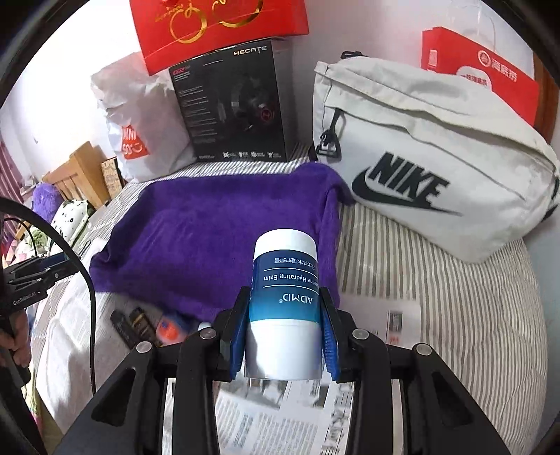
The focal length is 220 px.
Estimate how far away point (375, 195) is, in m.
0.249
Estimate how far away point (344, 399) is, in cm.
13.9
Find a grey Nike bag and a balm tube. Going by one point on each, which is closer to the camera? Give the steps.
Grey Nike bag: pixel (432, 151), depth ≈ 17.4 cm
Balm tube: pixel (282, 342), depth ≈ 8.2 cm
Compare the depths: 8.2 < 17.4
Answer: balm tube
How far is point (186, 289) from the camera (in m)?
0.227
